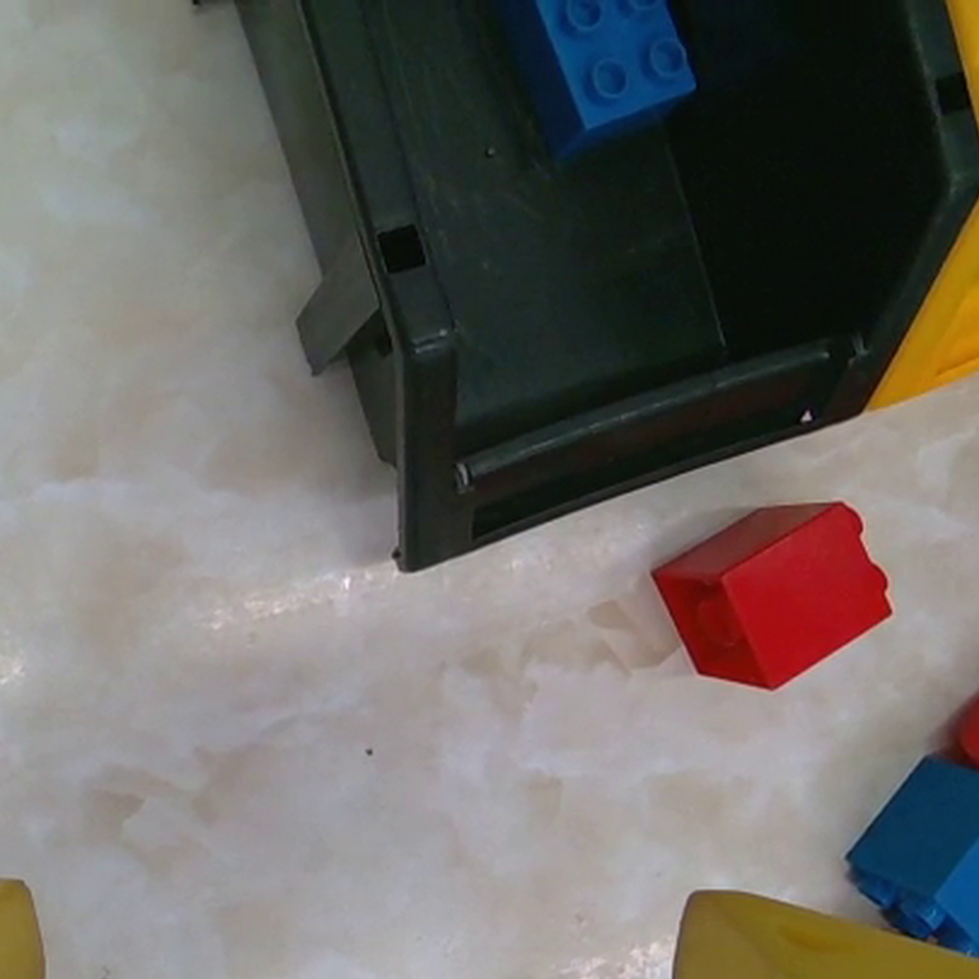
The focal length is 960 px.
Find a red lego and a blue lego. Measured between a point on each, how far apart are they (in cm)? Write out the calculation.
Red lego: at (784, 586), depth: about 22.5 cm
Blue lego: at (965, 864), depth: about 24.0 cm
Offset in the image plane: about 8.9 cm
Depth offset = 24.0 - 22.5 = 1.5 cm
Total distance = sqrt(offset in the image plane^2 + depth offset^2) = sqrt(8.9^2 + 1.5^2) = 9.0 cm
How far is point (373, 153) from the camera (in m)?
0.153
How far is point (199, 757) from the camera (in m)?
0.229
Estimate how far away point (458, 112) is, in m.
0.235
